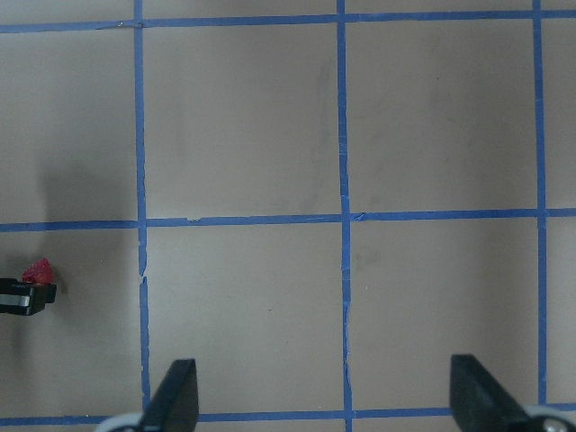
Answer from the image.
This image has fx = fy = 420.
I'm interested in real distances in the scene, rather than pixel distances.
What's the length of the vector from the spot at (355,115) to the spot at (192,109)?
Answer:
0.195 metres
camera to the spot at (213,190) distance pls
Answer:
0.500 metres
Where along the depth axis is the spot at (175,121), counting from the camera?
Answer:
0.498 metres
